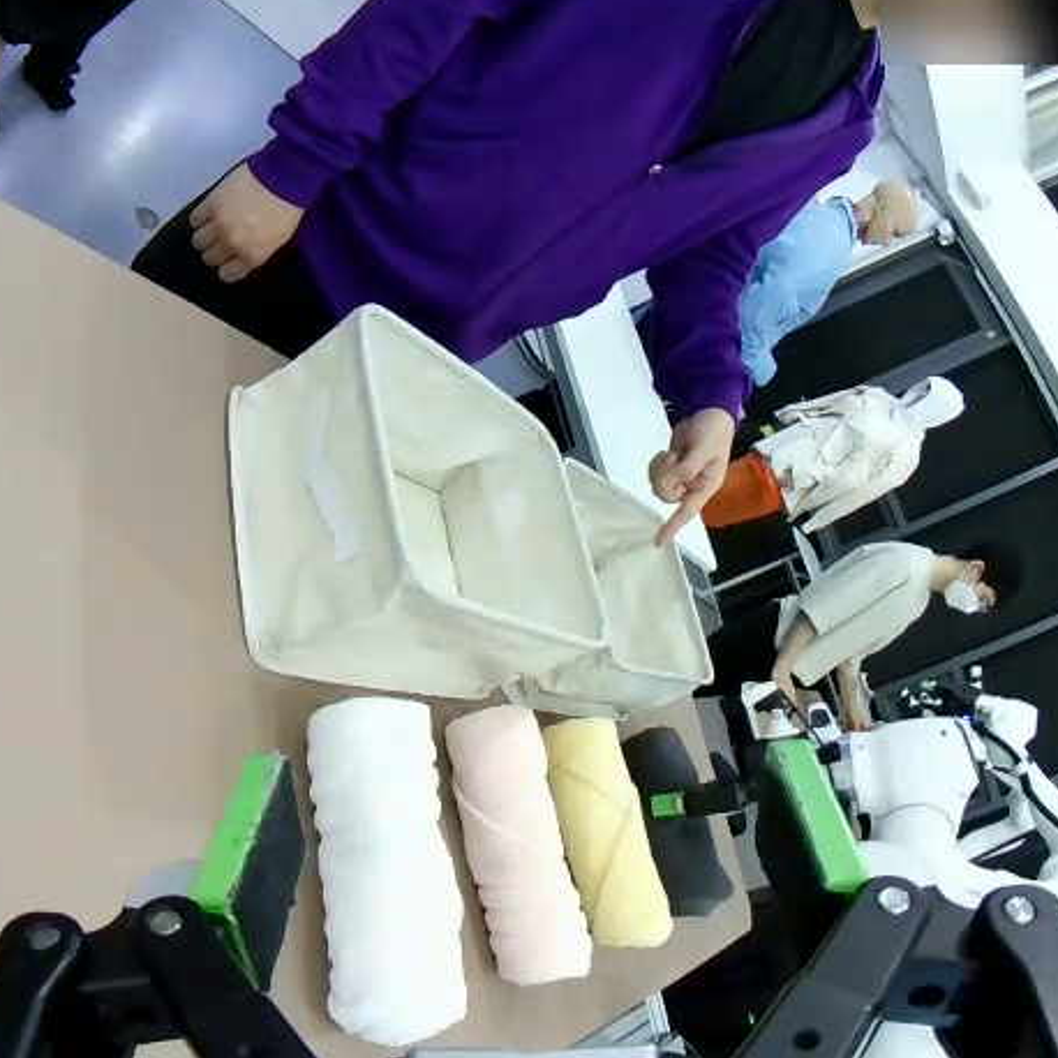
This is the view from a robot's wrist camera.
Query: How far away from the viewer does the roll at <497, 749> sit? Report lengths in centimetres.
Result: 62.0 centimetres.
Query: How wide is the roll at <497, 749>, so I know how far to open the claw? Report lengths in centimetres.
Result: 7.4 centimetres.
